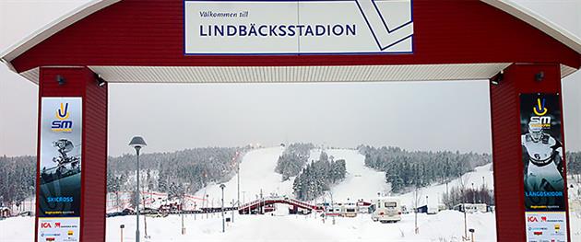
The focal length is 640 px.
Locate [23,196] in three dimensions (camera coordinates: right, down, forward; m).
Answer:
(-14.07, 3.98, 33.91)

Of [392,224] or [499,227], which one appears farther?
[392,224]

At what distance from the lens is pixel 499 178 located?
40.0ft

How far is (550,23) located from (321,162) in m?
60.8

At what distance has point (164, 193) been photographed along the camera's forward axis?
50.9m

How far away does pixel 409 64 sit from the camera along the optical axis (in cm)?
1095

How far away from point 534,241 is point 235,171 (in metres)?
66.6

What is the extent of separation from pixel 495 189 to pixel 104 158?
7480 millimetres

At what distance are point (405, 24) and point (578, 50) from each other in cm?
297

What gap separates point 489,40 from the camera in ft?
35.8

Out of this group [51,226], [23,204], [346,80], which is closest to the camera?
[51,226]

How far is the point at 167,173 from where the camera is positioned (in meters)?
53.9

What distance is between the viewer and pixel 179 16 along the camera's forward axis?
1091cm

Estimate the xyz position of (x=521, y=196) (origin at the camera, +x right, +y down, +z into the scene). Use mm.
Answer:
(3851, 1261, 10727)

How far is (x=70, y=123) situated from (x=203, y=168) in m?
51.7

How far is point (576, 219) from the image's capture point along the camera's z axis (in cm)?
2328

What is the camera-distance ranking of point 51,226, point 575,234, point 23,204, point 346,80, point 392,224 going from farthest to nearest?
point 23,204, point 392,224, point 575,234, point 346,80, point 51,226

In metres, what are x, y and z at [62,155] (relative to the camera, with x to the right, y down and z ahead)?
(-3.78, 0.58, 10.66)

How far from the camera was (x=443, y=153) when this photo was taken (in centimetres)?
5597

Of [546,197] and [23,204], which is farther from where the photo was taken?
[23,204]

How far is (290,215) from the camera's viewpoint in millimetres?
45188

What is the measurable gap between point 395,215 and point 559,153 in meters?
20.2

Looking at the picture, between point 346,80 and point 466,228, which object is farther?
point 466,228
